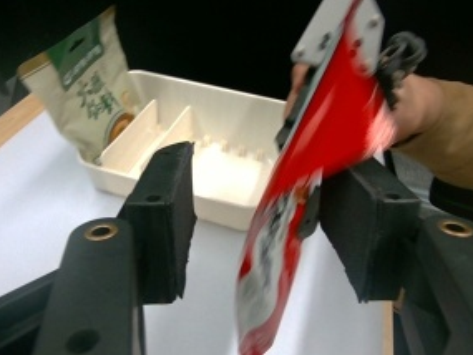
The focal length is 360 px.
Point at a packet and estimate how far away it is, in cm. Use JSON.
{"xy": [75, 75], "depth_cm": 36.9}
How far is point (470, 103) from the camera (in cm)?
30.8
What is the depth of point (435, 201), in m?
0.46
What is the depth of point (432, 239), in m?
0.07
